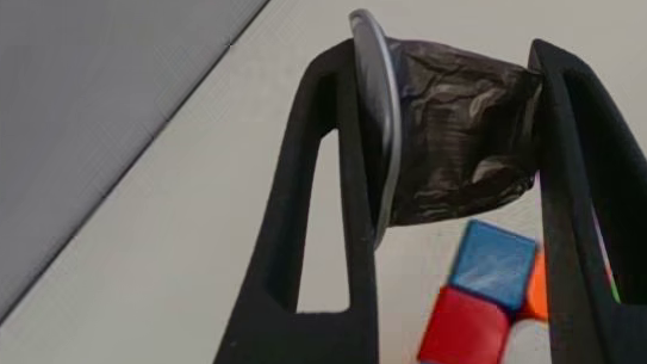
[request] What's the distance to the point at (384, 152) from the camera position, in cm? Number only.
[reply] 10.9
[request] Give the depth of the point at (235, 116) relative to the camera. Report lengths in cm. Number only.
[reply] 28.3
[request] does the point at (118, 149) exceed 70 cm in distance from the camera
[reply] Nope.
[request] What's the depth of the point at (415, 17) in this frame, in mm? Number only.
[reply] 292
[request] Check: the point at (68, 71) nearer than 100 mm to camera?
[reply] Nope.
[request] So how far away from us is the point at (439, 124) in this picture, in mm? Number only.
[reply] 112
